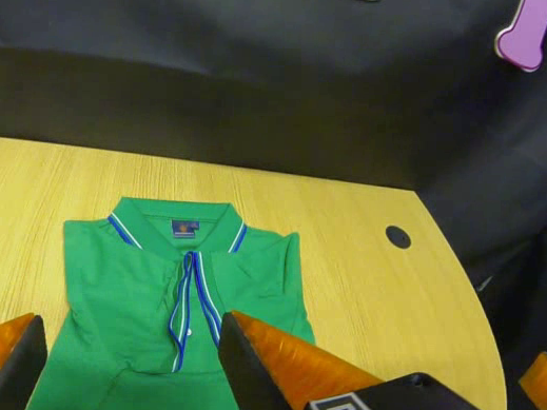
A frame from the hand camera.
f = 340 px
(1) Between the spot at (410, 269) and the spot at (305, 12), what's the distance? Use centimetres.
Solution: Somewhere around 46 cm.
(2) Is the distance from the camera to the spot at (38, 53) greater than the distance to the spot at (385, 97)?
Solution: no
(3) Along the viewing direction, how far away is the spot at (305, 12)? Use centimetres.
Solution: Approximately 37 cm.
